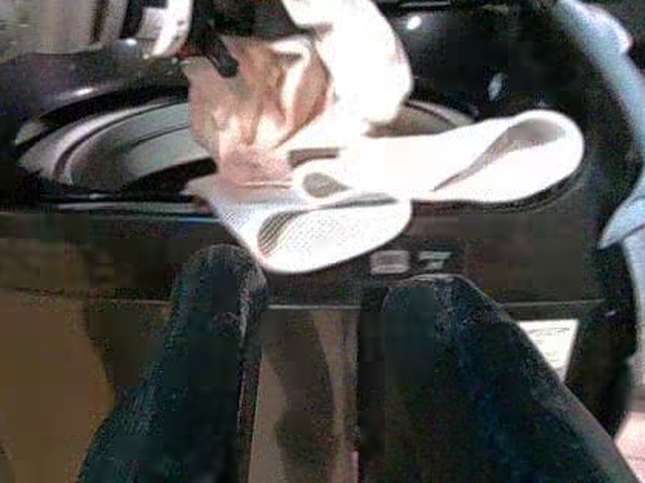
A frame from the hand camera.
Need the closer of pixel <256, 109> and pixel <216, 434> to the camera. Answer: Pixel <216, 434>, I think.
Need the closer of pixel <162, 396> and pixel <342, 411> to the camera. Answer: Pixel <162, 396>, I think.
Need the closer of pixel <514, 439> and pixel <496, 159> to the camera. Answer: Pixel <514, 439>, I think.
